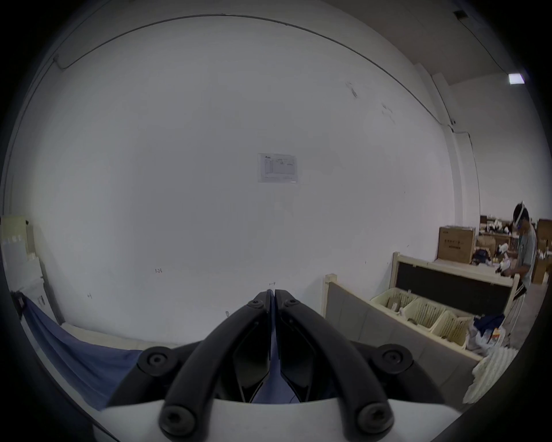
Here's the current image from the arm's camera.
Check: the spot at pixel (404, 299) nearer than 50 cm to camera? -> No
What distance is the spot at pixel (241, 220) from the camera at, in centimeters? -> 81 cm
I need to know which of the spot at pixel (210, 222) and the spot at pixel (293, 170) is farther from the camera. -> The spot at pixel (293, 170)
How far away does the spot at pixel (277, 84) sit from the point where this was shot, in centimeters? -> 83 cm
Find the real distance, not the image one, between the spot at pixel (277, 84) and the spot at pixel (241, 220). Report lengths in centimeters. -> 91 cm
